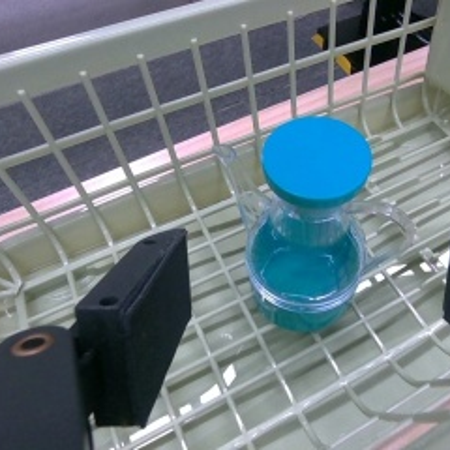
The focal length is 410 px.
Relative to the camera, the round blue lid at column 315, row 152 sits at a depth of 0.158 m.
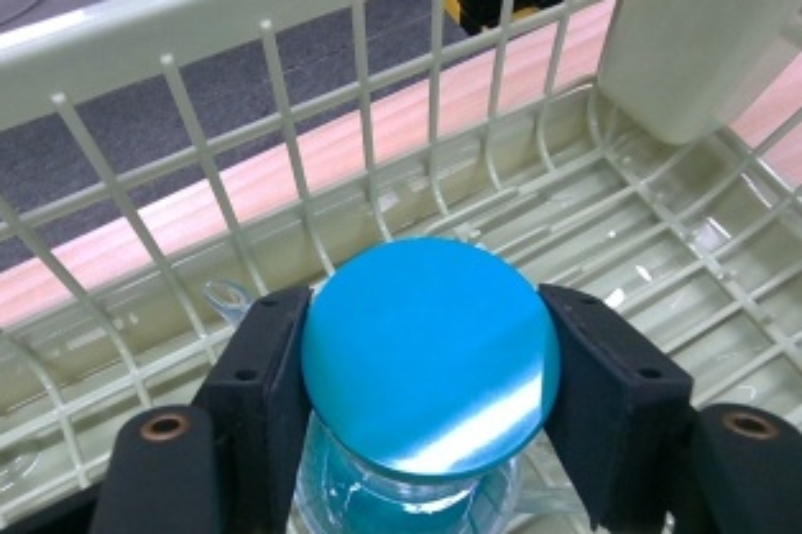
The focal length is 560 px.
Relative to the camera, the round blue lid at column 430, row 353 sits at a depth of 0.077 m.
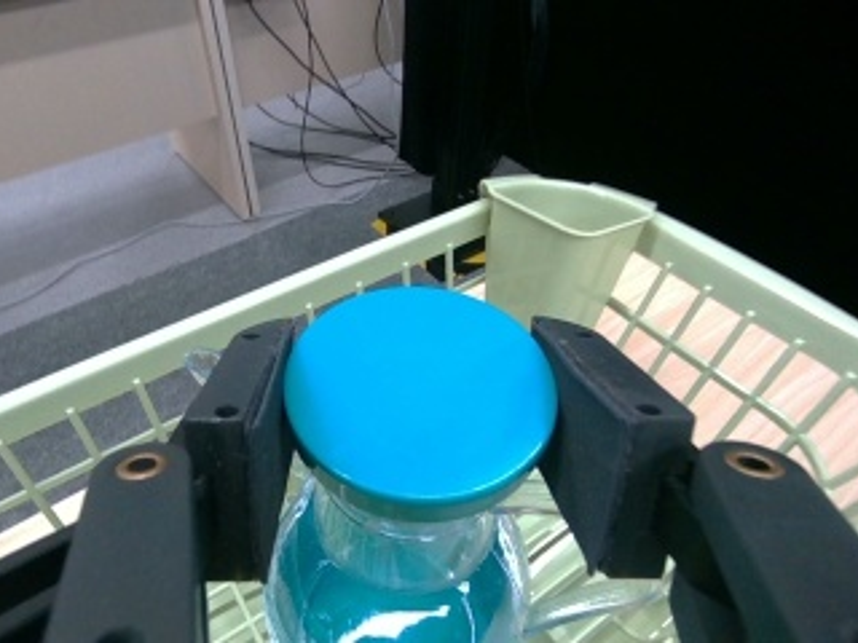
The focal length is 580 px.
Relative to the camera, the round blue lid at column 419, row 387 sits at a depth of 0.081 m.
